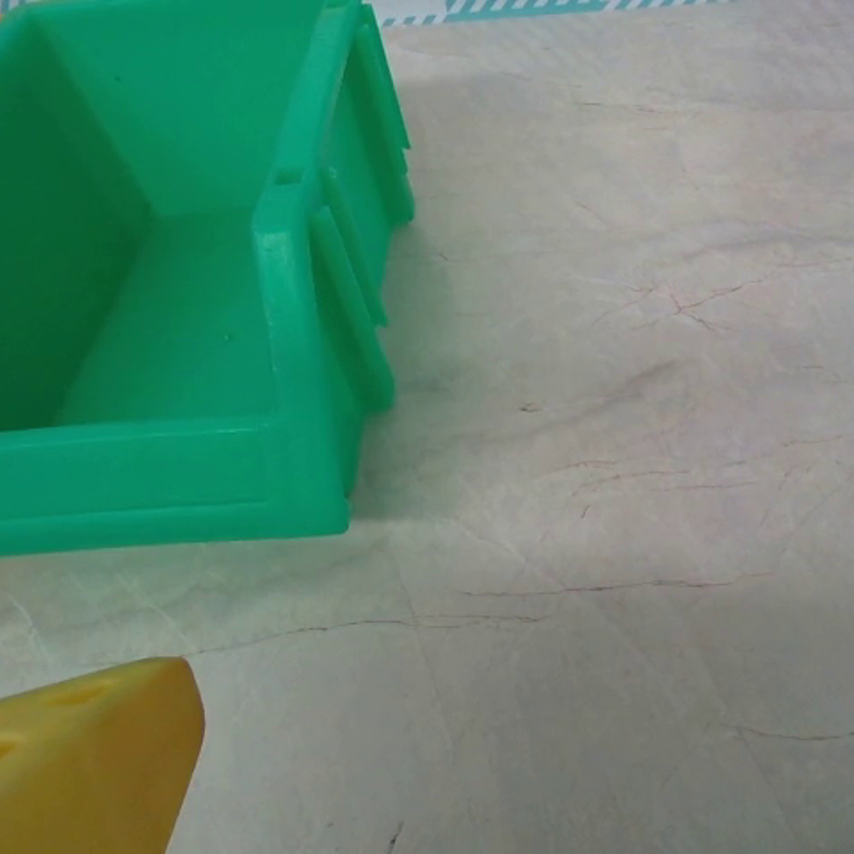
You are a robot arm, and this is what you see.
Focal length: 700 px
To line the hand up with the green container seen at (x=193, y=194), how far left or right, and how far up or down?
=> 13.7cm left and 3.5cm up
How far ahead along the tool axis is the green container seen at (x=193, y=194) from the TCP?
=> 21.8cm
